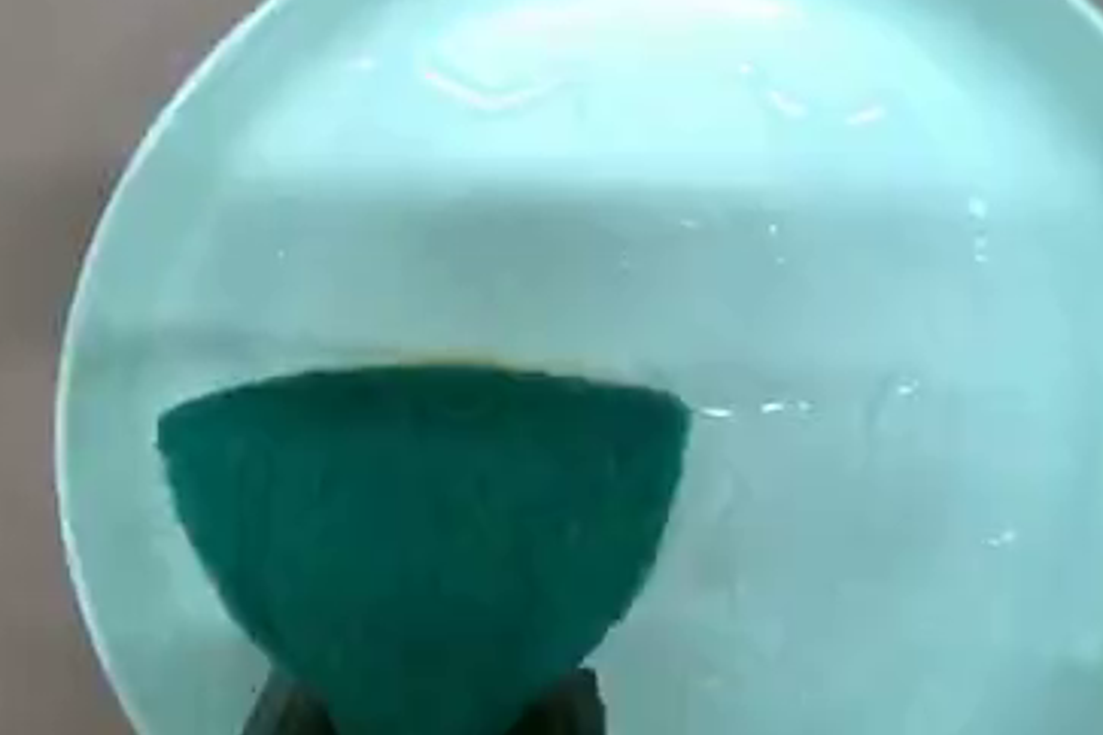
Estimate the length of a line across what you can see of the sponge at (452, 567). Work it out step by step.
Actual size ≈ 5.0 cm
Edge pixels: (211, 580), (654, 558)
Apparent size = √((654 − 211)² + (580 − 558)²) = 444 px
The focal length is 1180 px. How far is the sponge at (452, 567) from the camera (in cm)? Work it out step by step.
Distance = focal length × actual size ÷ apparent size = 1180 × 5.0 ÷ 444 = 13.3 cm
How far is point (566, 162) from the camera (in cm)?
18.3
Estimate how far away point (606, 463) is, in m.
0.133
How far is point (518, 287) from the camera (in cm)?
18.8
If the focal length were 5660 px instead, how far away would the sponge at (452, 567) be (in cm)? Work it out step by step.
Distance = focal length × actual size ÷ apparent size = 5660 × 5.0 ÷ 444 = 63.7 cm
